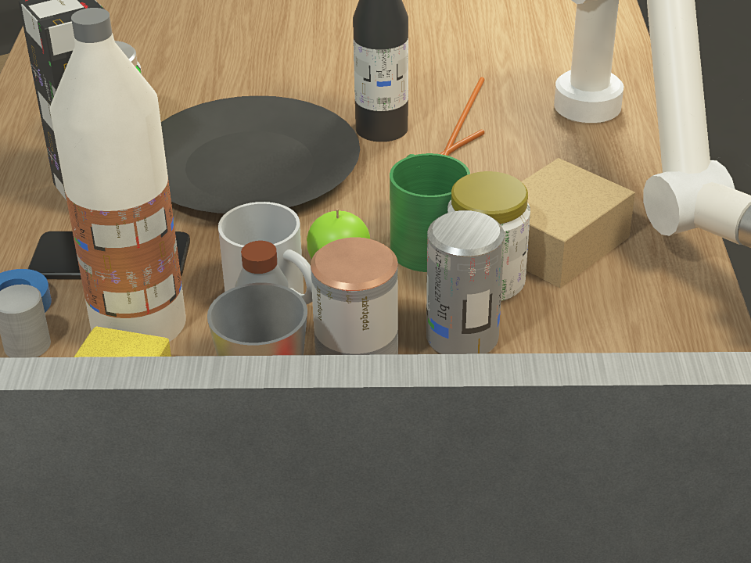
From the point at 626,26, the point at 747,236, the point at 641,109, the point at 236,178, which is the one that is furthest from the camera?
the point at 626,26

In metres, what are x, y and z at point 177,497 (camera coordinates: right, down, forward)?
(-0.086, 0.093, 0.566)

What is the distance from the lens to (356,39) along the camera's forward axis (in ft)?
4.641

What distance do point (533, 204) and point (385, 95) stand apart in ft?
0.836

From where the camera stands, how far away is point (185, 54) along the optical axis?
1.648 meters

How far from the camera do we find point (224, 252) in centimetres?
120.5

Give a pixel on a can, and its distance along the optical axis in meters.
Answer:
(355, 298), 1.090 meters

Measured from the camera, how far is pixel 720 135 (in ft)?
9.103

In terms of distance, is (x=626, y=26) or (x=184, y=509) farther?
(x=626, y=26)

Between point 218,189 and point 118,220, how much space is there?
300 millimetres

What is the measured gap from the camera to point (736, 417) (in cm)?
53.6

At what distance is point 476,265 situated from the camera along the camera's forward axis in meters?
1.107

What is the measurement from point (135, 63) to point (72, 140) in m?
0.376

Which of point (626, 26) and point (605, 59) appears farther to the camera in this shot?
point (626, 26)

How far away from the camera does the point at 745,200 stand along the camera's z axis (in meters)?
1.195

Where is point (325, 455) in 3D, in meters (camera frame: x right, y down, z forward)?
(-0.021, 0.073, 0.550)

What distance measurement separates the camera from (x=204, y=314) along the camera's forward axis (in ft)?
4.039

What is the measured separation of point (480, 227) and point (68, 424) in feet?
2.082

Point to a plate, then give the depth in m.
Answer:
(256,152), 1.451 m
